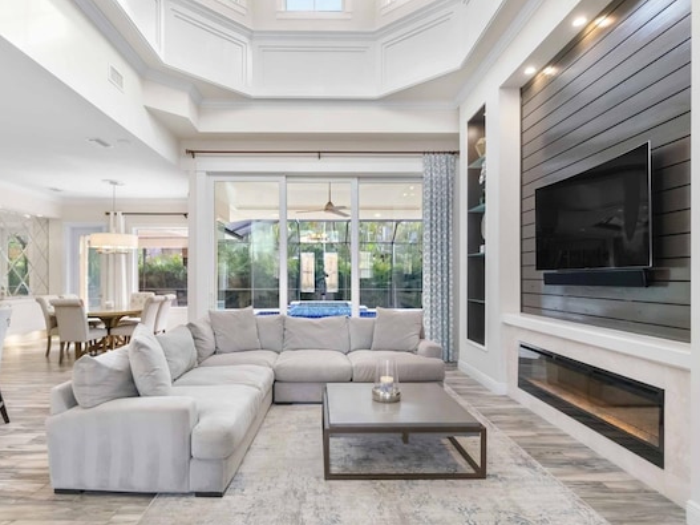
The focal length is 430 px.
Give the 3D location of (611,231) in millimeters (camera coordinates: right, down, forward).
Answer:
(1651, -194, 2816)

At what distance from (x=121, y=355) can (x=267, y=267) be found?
3347mm

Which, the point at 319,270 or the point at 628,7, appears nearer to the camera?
the point at 628,7

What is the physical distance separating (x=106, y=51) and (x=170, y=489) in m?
3.59

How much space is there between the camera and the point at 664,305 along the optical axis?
2519 mm

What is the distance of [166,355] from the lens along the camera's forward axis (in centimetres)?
322

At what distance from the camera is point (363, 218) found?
6.02m

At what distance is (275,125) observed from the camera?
536cm

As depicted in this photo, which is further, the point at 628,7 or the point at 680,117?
the point at 628,7

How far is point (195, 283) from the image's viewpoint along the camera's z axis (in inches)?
223

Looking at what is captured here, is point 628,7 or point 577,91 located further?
point 577,91

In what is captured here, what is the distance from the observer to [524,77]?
407 centimetres

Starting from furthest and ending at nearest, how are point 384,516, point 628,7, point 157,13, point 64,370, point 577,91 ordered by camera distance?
point 64,370 → point 157,13 → point 577,91 → point 628,7 → point 384,516

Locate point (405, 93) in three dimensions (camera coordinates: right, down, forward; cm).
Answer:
(66, -202, 519)

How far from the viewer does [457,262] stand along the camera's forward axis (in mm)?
5970

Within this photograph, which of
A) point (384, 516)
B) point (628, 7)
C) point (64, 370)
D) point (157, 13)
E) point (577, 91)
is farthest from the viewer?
point (64, 370)

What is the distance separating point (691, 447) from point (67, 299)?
6.41 meters

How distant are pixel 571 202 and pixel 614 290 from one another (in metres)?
0.70

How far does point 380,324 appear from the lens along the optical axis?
15.1 feet

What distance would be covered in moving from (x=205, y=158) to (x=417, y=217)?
9.88 ft

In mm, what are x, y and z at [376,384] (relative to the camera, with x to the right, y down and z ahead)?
(181, 855, 3038)

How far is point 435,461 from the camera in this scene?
274cm

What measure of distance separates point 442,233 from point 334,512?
418 cm
